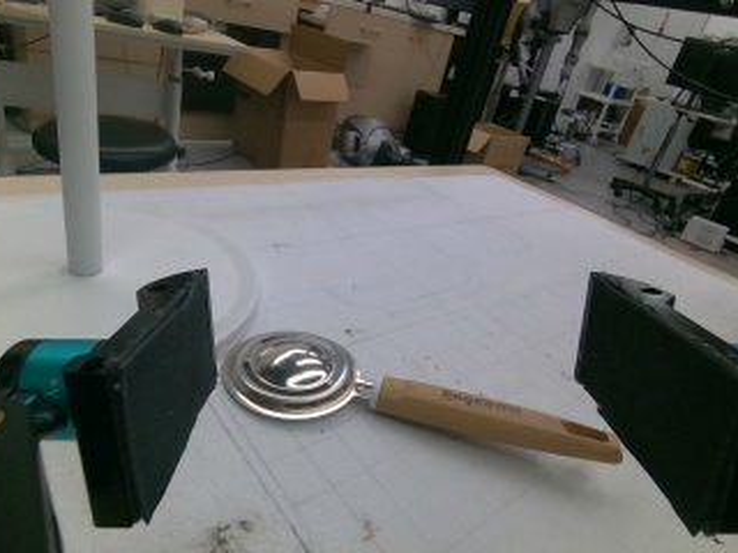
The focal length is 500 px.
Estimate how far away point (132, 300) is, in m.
0.285
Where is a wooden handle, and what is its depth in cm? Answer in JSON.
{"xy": [462, 413], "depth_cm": 24.9}
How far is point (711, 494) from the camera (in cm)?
6.8
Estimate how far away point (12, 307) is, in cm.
25.8
